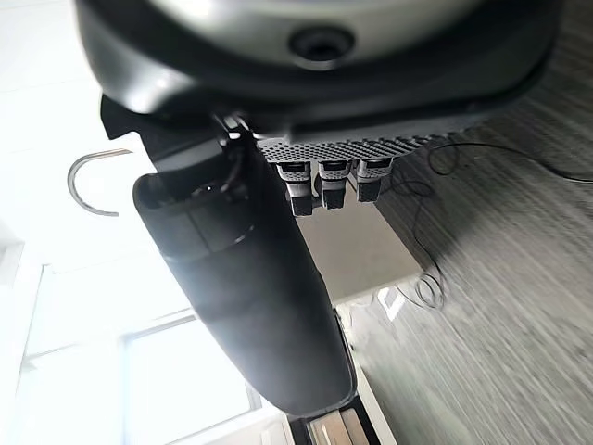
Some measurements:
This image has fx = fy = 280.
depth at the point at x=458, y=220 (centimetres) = 87
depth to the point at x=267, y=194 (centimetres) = 7
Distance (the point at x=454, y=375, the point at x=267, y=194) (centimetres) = 129
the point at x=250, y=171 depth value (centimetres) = 7
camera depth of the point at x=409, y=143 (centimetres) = 8
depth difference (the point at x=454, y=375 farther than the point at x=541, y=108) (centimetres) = 45
